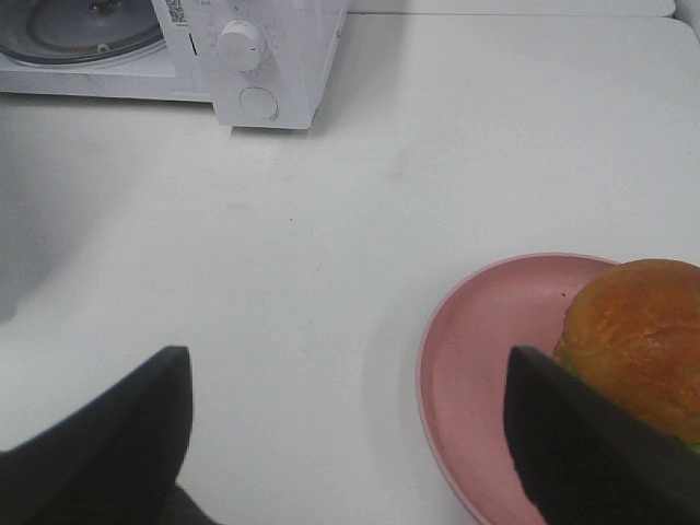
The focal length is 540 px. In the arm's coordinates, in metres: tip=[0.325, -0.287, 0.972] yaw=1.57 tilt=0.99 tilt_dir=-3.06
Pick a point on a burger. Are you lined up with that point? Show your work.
Burger: pixel (640, 345)
Spot straight below the gripper: below the image
Offset right in the image ≈ 0.131 m
Offset up in the image ≈ 0.072 m
Image right, in the arm's axes = (cos(yaw), sin(yaw)) = (cos(1.57), sin(1.57)) = (0.001, 1.000)
Image up, in the arm's axes = (-sin(yaw), cos(yaw)) = (-1.000, 0.001)
Move = offset right × image right + offset up × image up = 0.131 × (0.001, 1.000) + 0.072 × (-1.000, 0.001) = (-0.072, 0.131) m
New position = tip + move = (0.325, -0.287) + (-0.072, 0.131) = (0.253, -0.156) m
Distance to move = √((-0.072)² + 0.131²) = 0.149 m
Lined up (within 0.02 m)? 0.149 ≥ 0.02, so no
